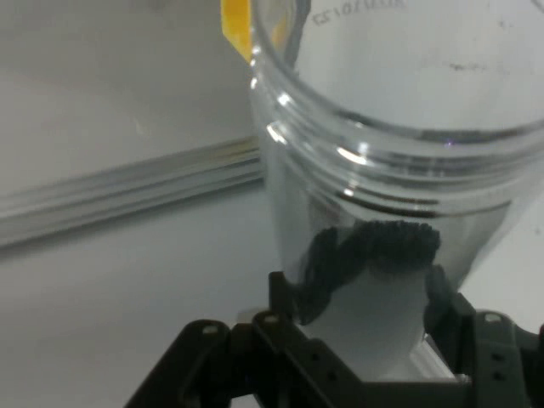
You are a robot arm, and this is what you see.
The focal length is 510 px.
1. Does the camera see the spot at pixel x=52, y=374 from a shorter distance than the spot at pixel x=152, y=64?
Yes.
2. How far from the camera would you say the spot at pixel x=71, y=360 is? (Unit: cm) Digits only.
66.7
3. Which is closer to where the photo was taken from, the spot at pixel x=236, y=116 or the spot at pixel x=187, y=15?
spot at pixel x=236, y=116
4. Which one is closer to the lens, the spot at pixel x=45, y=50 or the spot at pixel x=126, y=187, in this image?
spot at pixel x=126, y=187
